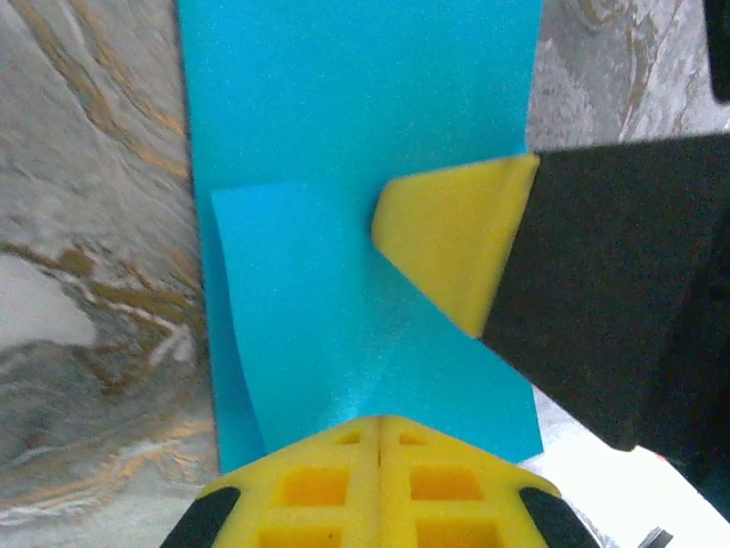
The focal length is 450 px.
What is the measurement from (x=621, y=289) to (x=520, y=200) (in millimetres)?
23

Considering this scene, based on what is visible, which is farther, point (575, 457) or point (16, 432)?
point (575, 457)

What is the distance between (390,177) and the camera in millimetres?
108

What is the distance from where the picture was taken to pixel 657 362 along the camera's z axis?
0.247ft

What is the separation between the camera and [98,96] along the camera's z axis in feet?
0.230

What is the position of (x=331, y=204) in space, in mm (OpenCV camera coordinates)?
(-9, -16, 101)

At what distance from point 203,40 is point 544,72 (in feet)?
0.328

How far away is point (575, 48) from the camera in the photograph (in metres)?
0.137

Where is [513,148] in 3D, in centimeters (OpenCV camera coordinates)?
(4.2, -3.7, 13.1)

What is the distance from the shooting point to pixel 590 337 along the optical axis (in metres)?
0.077

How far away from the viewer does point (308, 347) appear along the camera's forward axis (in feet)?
0.350

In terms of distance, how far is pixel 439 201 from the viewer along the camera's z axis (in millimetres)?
91

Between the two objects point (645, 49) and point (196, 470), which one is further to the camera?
point (645, 49)

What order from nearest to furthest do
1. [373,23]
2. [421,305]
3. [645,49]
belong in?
1. [373,23]
2. [421,305]
3. [645,49]

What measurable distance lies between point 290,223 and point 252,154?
0.053 feet

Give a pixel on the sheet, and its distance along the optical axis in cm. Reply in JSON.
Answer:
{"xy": [342, 114], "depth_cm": 9.6}

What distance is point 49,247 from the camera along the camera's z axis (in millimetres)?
72

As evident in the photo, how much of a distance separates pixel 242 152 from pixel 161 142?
0.57 inches
